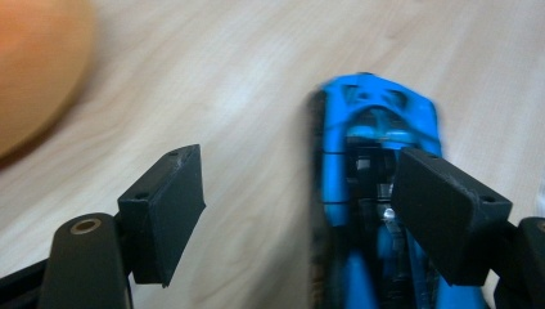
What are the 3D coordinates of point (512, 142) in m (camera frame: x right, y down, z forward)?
(0.153, -0.008, 0.177)

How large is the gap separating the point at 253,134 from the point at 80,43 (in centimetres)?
13.3

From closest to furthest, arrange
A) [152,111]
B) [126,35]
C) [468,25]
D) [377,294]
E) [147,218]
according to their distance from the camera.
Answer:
[147,218], [377,294], [152,111], [126,35], [468,25]

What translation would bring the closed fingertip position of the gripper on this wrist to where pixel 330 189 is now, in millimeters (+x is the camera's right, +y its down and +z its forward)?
(17, 9, 16)

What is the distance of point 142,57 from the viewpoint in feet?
0.599

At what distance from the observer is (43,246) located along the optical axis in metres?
0.128

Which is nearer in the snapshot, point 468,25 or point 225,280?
point 225,280

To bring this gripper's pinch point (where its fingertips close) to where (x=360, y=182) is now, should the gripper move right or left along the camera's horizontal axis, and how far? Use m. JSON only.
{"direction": "right", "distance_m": 0.031}

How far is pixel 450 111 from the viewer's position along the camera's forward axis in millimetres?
184

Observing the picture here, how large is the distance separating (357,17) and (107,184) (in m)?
0.210

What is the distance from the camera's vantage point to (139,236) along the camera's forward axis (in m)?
0.063

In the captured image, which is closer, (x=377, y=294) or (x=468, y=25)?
(x=377, y=294)

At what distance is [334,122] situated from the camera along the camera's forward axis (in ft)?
0.472

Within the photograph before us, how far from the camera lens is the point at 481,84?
0.648 feet

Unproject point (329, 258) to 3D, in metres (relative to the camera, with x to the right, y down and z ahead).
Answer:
(0.025, 0.045, 0.123)

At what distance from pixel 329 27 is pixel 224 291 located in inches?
7.51

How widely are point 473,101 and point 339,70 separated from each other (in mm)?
94

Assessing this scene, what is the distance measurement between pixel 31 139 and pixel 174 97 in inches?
3.09

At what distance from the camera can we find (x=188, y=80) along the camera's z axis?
0.582ft

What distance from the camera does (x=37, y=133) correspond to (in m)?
0.143

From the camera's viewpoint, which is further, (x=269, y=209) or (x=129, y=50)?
(x=129, y=50)

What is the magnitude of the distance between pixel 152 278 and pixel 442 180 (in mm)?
78

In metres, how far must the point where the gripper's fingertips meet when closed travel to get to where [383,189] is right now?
0.040

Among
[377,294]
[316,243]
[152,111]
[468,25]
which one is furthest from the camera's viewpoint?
[468,25]

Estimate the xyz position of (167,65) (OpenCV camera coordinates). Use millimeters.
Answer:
(-68, -59, 182)

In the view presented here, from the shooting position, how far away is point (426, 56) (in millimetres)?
206

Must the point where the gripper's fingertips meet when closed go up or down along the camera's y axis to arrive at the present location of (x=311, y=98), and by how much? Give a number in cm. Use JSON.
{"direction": "up", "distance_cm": 4.3}
